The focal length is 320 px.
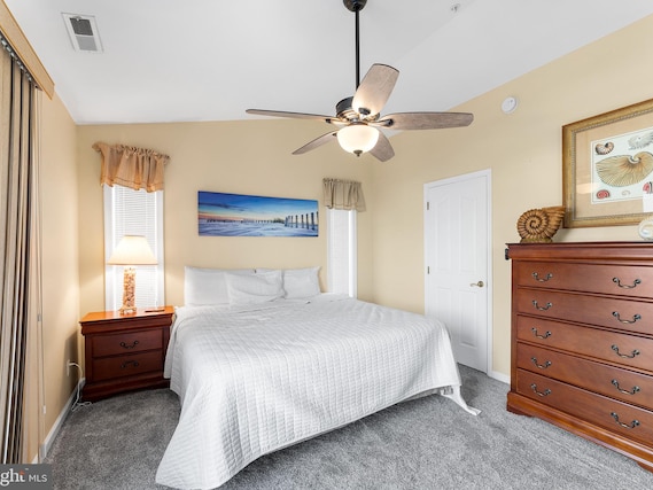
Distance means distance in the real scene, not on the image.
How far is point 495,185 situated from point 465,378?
1880 mm

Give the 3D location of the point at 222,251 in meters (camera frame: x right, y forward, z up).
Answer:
(-1.18, 3.74, -0.08)

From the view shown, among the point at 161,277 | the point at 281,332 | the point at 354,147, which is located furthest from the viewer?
the point at 161,277

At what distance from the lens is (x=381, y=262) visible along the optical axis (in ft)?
14.9

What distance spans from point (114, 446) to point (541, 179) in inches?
146

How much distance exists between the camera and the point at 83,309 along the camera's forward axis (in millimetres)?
3148

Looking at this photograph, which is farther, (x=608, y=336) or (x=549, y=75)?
(x=549, y=75)

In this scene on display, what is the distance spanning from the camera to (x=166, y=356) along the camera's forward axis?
2.87m

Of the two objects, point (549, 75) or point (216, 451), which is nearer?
point (216, 451)

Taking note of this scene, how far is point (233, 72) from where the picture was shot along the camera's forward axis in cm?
267

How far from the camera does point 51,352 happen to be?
2.28 meters

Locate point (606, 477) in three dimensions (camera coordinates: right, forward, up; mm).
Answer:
(1535, 1714, -1276)

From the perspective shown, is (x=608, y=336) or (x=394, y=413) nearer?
(x=608, y=336)

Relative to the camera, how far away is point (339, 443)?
2086 mm

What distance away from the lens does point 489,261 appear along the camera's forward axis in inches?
122

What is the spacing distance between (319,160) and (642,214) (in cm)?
324

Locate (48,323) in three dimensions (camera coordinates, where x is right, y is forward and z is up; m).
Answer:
(-1.84, 2.24, -0.52)

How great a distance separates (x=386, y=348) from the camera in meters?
2.24

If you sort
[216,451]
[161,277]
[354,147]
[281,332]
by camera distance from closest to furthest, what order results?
[216,451]
[354,147]
[281,332]
[161,277]

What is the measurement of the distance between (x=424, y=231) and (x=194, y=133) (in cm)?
283

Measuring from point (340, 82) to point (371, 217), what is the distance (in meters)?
2.07

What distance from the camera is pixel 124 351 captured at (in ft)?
9.33

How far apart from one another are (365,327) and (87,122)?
10.4 feet
